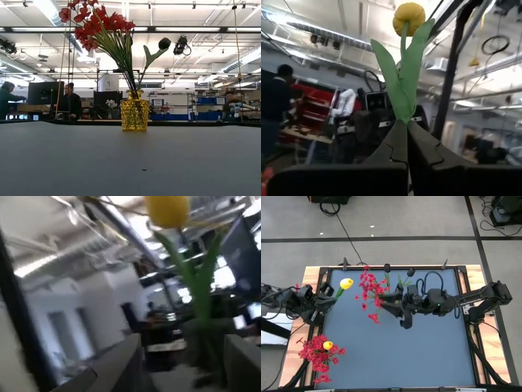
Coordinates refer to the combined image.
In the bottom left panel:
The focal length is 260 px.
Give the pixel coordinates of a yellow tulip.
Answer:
(164, 197)

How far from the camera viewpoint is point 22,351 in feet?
1.725

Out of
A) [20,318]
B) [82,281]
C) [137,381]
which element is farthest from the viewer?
[82,281]

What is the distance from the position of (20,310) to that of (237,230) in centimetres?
80.2

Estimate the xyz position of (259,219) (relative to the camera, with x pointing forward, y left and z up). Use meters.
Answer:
(4.588, -2.341, 1.366)

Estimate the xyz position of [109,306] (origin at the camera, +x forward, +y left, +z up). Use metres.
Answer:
(5.266, 0.396, -0.241)

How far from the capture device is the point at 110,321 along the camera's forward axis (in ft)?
17.182

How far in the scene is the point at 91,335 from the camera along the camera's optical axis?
523.0cm

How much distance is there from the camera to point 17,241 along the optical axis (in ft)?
13.573

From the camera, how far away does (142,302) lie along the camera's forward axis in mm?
5184

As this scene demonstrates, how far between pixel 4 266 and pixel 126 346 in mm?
497

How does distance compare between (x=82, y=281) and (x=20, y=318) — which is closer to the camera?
(x=20, y=318)

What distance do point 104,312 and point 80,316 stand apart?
45.9cm

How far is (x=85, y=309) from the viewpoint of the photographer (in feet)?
17.341

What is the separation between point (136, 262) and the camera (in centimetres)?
521.2

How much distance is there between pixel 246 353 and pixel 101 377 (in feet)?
0.155

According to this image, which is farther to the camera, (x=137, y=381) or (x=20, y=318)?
(x=20, y=318)

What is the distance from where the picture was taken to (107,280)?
5.311 m
